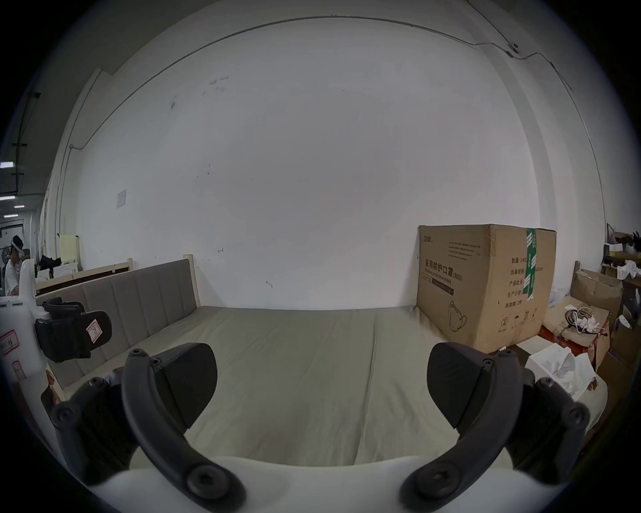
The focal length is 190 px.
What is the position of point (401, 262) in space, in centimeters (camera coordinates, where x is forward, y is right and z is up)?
(107.0, 48.3, -3.3)

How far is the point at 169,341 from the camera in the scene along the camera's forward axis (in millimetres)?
663

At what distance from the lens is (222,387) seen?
0.460 m

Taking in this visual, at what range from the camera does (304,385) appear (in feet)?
1.643

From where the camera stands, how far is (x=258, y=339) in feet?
2.553

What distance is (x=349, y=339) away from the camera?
30.33 inches

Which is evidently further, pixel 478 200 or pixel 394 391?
pixel 478 200

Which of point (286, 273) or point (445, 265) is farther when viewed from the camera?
point (286, 273)

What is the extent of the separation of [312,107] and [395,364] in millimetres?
1440

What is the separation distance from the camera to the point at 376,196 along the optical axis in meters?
1.032

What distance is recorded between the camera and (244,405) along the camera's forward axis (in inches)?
15.73

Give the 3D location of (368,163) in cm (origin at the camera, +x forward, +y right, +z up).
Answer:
(100.8, 28.0, 54.7)

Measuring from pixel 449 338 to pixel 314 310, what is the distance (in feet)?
2.515

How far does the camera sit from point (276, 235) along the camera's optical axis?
1099 millimetres

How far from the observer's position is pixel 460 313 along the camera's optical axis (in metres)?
0.599

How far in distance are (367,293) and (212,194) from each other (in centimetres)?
118.6

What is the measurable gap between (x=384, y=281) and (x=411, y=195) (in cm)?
54.0

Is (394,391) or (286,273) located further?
(286,273)

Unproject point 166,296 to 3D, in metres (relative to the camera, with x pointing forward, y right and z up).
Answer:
(0.864, -0.910, -0.233)

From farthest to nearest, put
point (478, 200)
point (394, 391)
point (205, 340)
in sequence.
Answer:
point (478, 200) → point (205, 340) → point (394, 391)

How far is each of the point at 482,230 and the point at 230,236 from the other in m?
1.287

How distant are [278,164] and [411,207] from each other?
84.2 centimetres

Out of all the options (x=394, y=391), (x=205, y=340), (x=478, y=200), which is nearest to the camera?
(x=394, y=391)
